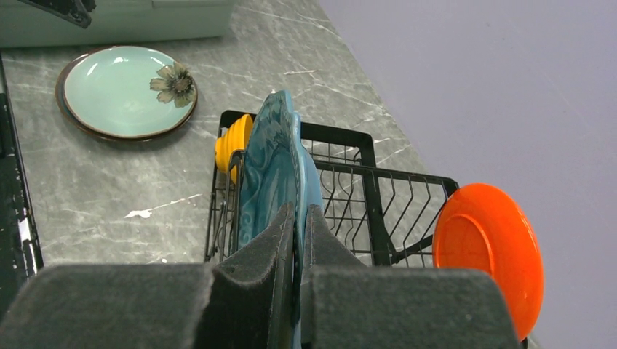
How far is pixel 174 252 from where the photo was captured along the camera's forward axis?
46.8 cm

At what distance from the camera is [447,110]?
25.78 inches

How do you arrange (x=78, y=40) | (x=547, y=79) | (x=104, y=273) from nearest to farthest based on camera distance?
(x=104, y=273) < (x=547, y=79) < (x=78, y=40)

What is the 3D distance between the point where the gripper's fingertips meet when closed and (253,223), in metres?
0.128

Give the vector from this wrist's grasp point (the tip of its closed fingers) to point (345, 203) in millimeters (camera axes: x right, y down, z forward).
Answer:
(65, 40, 461)

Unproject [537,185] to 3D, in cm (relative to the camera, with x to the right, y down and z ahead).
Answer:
(39.1, 2.1, 54.8)

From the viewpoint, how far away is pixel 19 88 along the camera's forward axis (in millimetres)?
502

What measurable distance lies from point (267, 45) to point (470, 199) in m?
0.606

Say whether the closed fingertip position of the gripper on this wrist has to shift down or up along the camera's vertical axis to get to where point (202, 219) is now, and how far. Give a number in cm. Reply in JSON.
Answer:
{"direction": "down", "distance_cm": 5.6}

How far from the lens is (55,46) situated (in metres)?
0.550

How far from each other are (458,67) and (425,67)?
7.8cm

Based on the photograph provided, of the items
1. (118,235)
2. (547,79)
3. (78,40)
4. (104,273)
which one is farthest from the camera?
(78,40)

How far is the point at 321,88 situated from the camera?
2.417 feet

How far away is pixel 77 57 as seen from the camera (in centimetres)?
52.9

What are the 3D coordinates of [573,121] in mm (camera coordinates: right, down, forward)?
(402, -79, 484)

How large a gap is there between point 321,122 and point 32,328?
671mm

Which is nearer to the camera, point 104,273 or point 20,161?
point 104,273

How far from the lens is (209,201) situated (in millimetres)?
520

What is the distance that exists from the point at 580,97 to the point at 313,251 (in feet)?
1.867

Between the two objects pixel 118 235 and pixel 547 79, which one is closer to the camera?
pixel 118 235

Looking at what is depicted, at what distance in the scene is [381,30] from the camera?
2.446ft

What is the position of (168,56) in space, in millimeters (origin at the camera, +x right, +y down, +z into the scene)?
(-273, -218, 587)

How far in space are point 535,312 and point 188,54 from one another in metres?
0.692

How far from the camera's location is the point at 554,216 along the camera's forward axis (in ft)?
1.762

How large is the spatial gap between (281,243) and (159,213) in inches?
17.91

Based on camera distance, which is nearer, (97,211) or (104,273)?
(104,273)

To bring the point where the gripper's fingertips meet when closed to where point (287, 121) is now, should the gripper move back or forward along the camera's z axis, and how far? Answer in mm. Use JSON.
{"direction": "forward", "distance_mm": 33}
